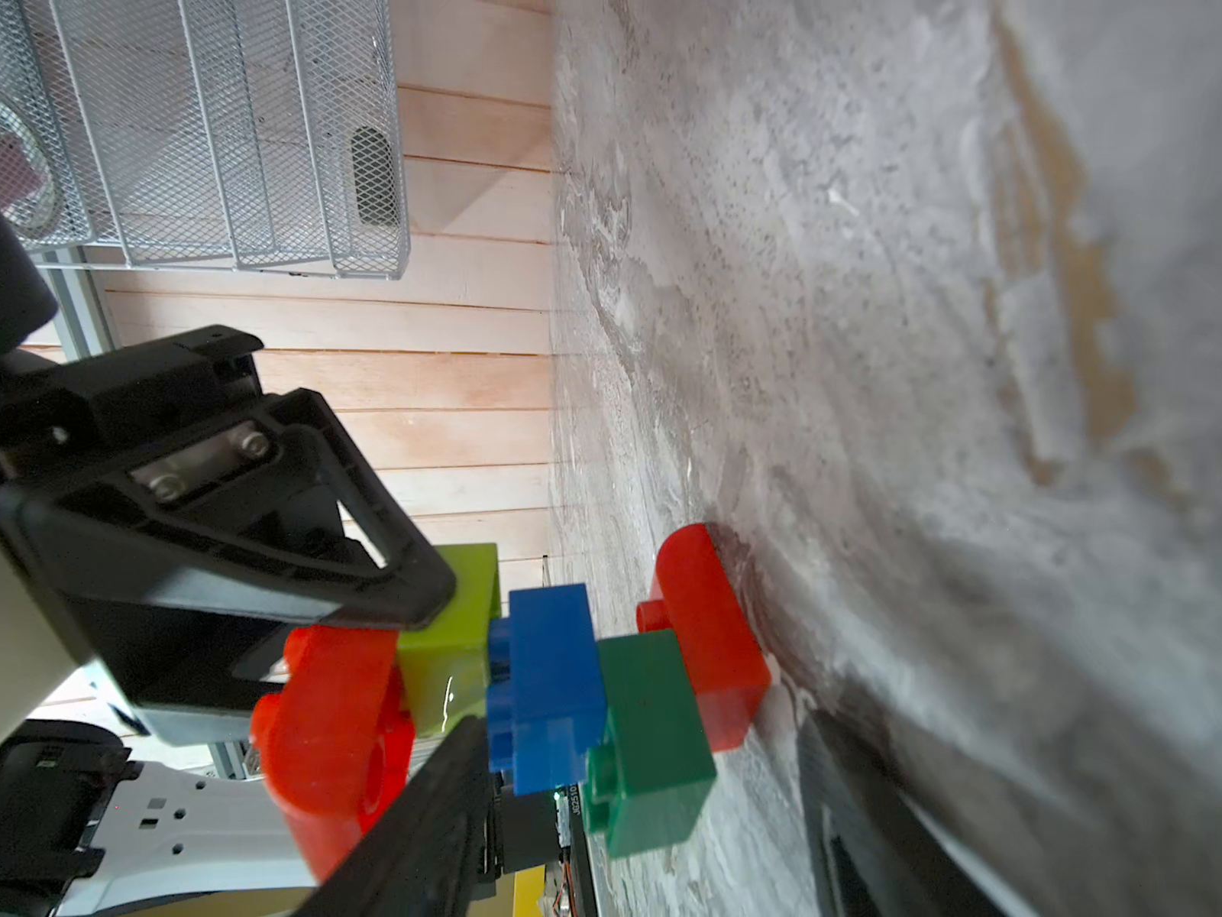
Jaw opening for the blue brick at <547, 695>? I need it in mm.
24 mm.

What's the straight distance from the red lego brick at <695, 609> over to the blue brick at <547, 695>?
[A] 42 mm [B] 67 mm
A

